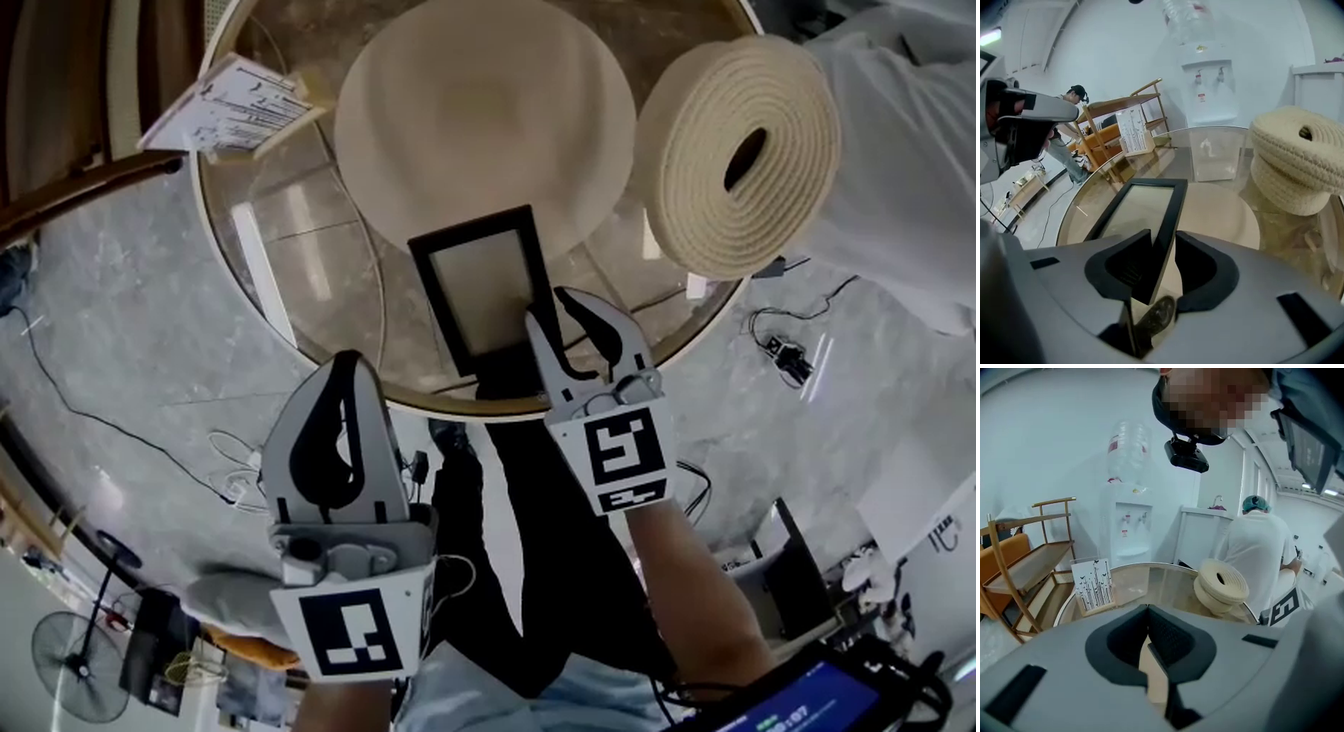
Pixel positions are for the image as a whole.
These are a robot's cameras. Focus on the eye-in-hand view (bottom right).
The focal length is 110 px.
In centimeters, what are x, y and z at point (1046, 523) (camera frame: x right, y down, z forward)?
(-101.0, -23.8, 61.2)

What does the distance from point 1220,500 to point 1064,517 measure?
174.1 cm

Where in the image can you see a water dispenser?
[1129,524]

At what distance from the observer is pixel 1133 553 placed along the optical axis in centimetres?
64.2

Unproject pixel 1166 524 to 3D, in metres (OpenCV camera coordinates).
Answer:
(0.046, -0.278, 1.171)

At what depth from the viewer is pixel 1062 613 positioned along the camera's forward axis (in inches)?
7.06

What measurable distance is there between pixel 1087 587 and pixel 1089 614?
0.250ft

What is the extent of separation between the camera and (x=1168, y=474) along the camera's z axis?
97.9cm

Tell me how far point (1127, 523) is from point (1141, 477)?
0.320m

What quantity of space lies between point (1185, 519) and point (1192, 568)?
545mm

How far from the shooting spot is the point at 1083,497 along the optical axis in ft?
2.368

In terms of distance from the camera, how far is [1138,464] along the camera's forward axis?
0.526 m

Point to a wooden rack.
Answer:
[1023, 567]

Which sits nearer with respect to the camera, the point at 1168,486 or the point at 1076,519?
the point at 1076,519

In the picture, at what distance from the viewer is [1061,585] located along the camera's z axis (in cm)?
70.8

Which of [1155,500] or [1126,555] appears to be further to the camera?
[1155,500]

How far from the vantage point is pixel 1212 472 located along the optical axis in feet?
4.450

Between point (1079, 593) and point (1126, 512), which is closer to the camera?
point (1079, 593)

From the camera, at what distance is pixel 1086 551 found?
2.881 ft
